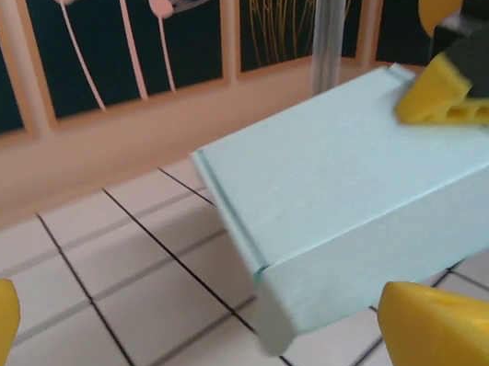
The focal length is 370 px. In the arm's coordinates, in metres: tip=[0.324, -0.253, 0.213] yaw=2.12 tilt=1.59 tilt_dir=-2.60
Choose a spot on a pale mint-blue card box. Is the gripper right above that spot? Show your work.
Pale mint-blue card box: at (343, 200)
Spot straight below the gripper: below the picture
Gap right in the picture: about 0.074 m
Gap up in the picture: about 0.092 m
Picture right, in the arm's axes = (cos(yaw), sin(yaw)) = (cos(2.12), sin(2.12)) = (-0.522, 0.853)
Picture up, in the arm's axes = (-sin(yaw), cos(yaw)) = (-0.853, -0.522)
Move = gap right * picture right + gap up * picture up = 0.074 * (-0.522, 0.853) + 0.092 * (-0.853, -0.522) = (-0.117, 0.015) m
New position = tip + move = (0.324, -0.253) + (-0.117, 0.015) = (0.207, -0.238) m
Distance to move = sqrt((-0.117)^2 + 0.015^2) = 0.118 m
Lined up (within 0.02 m)? 0.118 >= 0.02, so no
